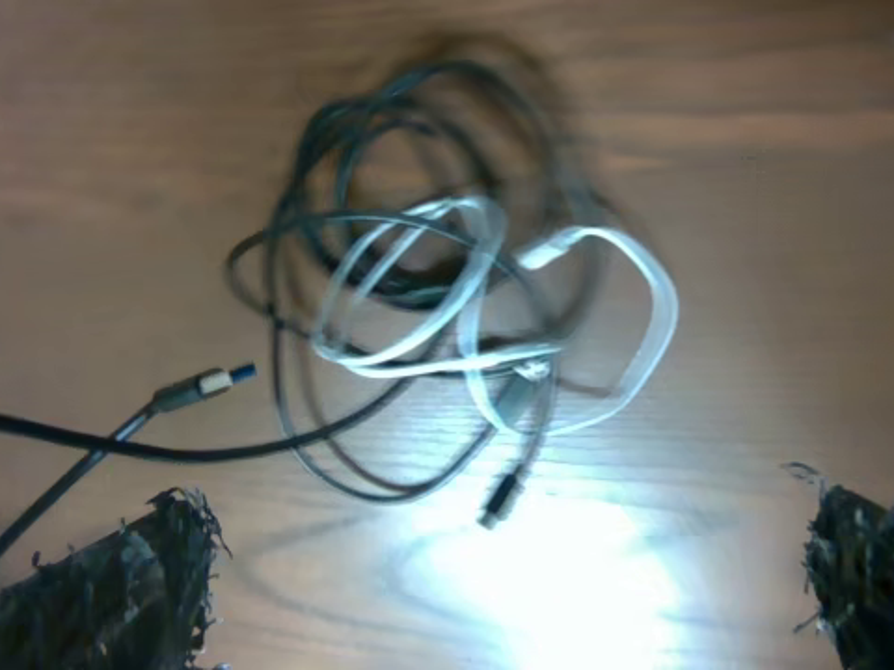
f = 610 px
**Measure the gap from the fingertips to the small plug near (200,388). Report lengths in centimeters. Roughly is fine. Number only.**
31

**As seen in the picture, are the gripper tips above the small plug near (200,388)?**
no

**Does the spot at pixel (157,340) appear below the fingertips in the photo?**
no

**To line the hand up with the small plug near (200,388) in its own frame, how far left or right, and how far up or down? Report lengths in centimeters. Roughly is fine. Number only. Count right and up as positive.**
-17, -10

